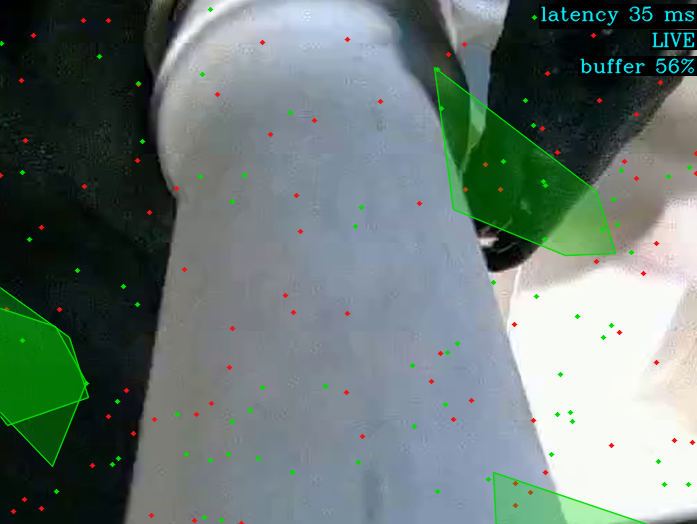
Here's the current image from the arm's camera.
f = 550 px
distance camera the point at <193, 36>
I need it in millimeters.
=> 81
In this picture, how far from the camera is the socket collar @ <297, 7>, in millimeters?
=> 80
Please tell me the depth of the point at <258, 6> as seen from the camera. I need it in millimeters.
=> 79
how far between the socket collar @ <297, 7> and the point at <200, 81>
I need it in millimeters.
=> 18
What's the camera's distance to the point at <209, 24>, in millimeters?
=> 80
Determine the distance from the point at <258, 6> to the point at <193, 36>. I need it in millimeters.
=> 10
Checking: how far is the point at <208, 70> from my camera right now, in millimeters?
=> 80
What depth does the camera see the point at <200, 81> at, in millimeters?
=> 80
